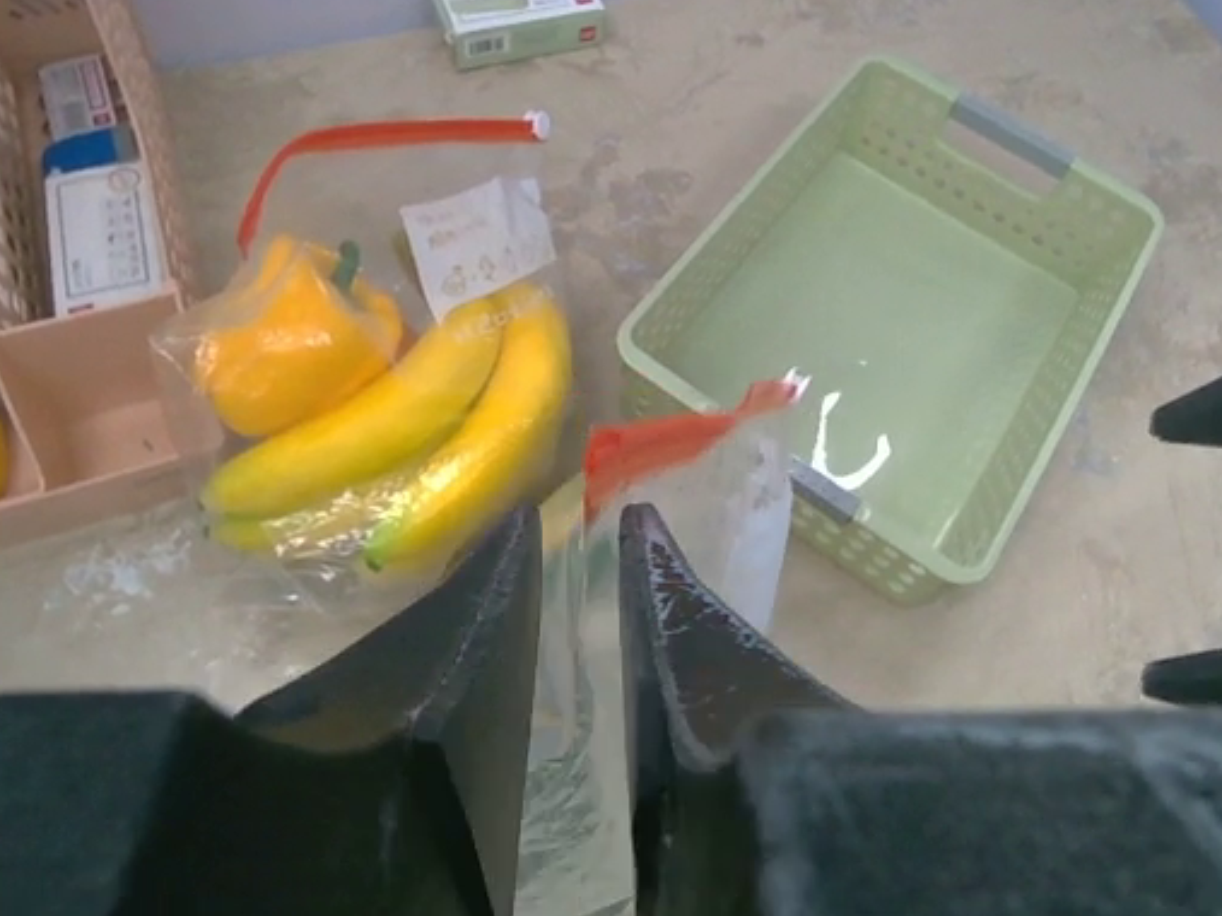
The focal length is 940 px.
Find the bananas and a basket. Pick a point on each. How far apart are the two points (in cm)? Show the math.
Bananas: at (415, 442), depth ≈ 41.1 cm
Basket: at (909, 297), depth ≈ 60.4 cm
Offset across the image ≈ 28.4 cm
Depth offset = 60.4 - 41.1 = 19.3 cm
Straight-line distance = √(offset across the image² + depth offset²) = √(28.4² + 19.3²) = 34.3 cm
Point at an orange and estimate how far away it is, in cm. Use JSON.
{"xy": [283, 333], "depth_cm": 37.7}
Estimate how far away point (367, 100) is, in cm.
63.8
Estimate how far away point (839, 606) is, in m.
0.498
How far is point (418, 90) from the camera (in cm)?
64.8
